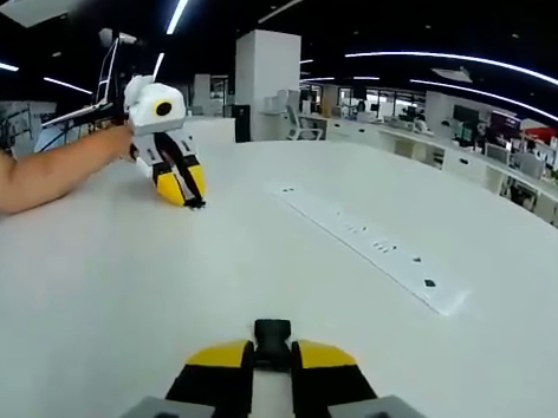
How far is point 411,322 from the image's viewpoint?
135 mm

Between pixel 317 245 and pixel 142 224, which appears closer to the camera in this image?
pixel 317 245

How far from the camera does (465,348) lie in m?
0.11

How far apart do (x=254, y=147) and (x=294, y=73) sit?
461.3 centimetres

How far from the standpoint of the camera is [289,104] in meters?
3.57

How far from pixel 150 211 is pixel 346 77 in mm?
5820

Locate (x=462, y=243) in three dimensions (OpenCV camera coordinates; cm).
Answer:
(21.6, 3.4, 23.4)

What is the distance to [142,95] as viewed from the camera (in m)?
0.29

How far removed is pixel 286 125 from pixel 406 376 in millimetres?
3761

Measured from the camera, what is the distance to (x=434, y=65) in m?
4.06

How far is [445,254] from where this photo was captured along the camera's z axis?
0.21 meters

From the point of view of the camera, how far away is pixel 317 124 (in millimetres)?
3303

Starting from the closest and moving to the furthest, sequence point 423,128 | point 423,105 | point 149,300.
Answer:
point 149,300, point 423,128, point 423,105

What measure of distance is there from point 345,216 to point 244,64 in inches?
204.45

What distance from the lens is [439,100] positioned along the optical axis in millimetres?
4207

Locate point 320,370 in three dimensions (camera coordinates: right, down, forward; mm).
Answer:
(16, 59, 78)

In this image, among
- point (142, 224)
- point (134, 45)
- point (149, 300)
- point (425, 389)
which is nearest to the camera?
point (425, 389)

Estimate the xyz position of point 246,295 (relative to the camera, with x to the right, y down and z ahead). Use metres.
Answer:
(-0.022, 0.058, 0.159)

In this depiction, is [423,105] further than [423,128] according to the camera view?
Yes

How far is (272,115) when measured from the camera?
446.7 centimetres

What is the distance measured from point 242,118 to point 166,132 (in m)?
4.60

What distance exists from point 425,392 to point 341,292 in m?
0.09

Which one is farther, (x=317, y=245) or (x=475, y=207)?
(x=475, y=207)
